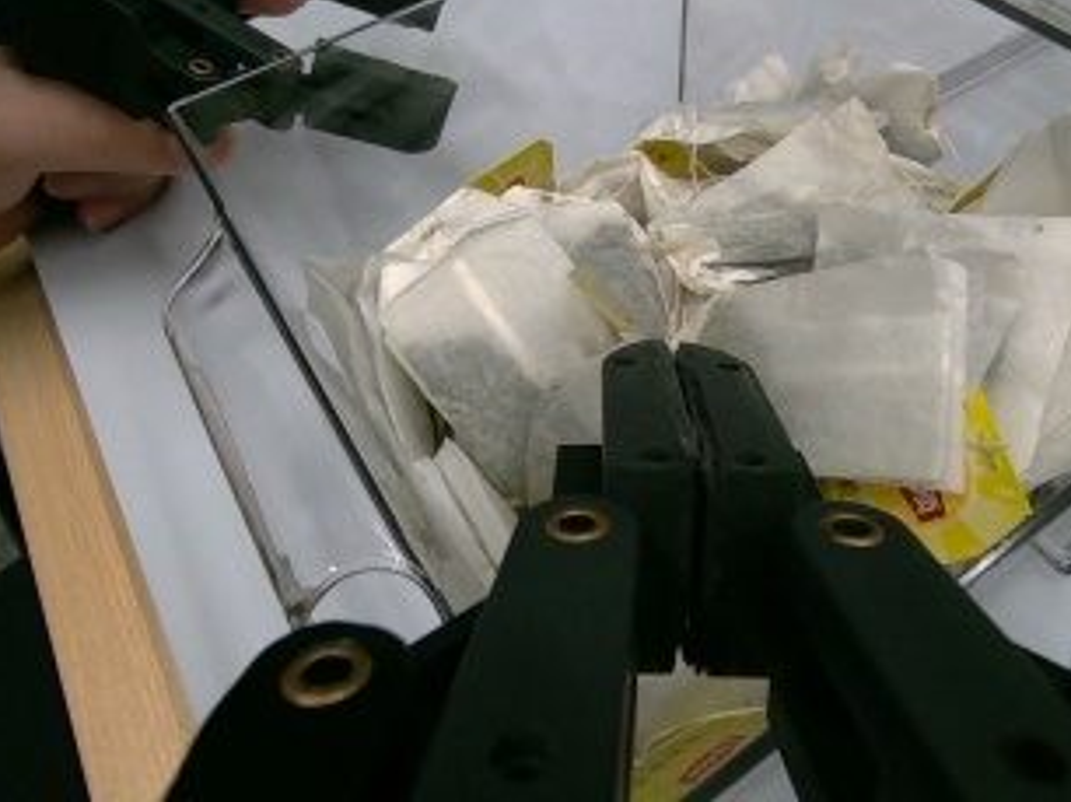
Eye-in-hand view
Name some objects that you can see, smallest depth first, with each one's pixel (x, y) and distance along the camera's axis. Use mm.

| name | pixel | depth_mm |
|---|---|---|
| white tea bag | [862, 365] | 128 |
| white tea bag | [995, 281] | 132 |
| white tea bag | [491, 520] | 144 |
| white tea bag | [488, 330] | 152 |
| white tea bag | [404, 408] | 153 |
| white tea bag | [778, 239] | 157 |
| white tea bag | [617, 271] | 162 |
| white tea bag | [722, 138] | 172 |
| white tea bag | [908, 96] | 183 |
| white tea bag | [617, 176] | 185 |
| white tea bag | [831, 75] | 197 |
| white tea bag | [768, 78] | 209 |

